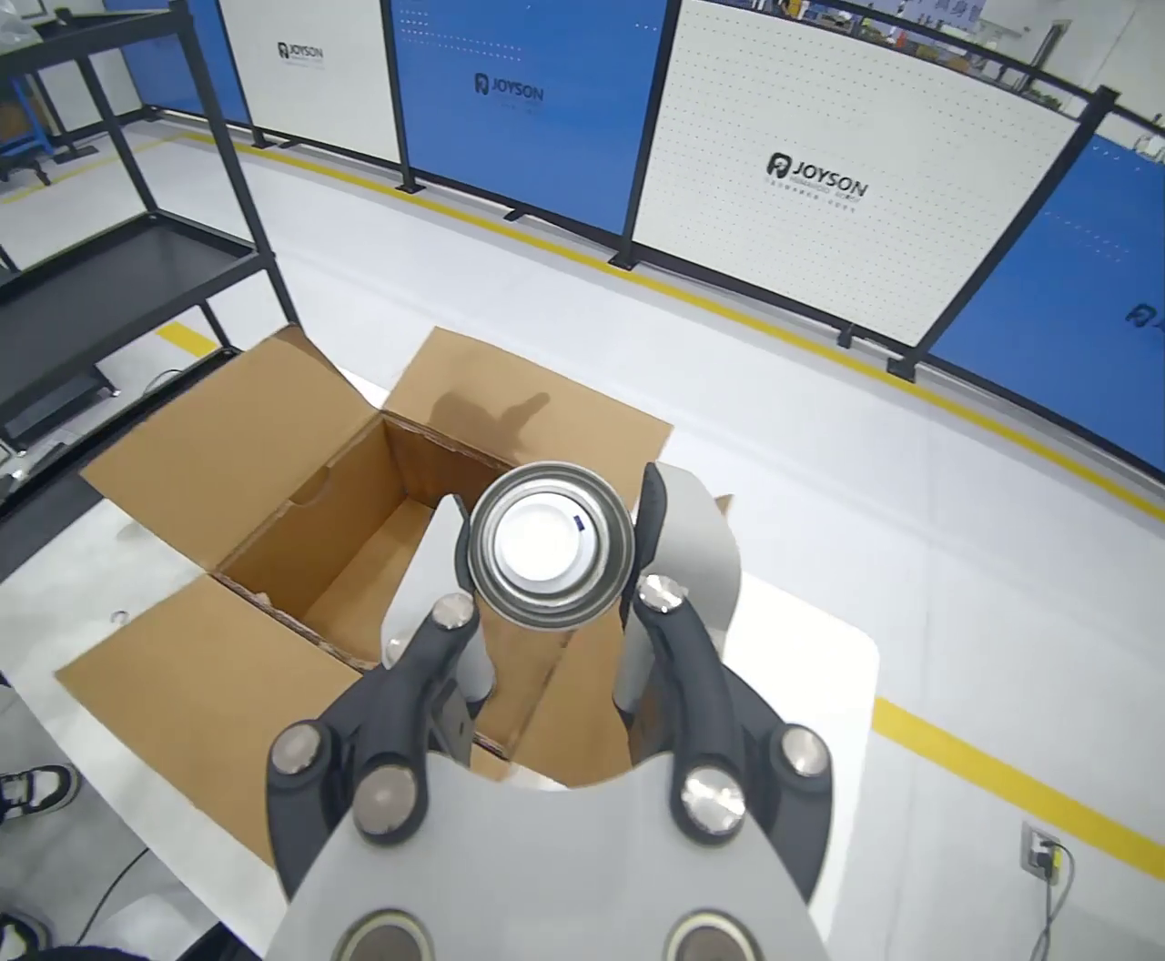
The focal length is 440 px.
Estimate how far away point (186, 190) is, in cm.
220.2
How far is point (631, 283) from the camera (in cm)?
219.3
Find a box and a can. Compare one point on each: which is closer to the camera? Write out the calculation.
Box: at (301, 495), depth ≈ 42.7 cm
Can: at (552, 531), depth ≈ 10.8 cm
Depths: 10.8 < 42.7
Answer: can
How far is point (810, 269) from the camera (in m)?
1.947
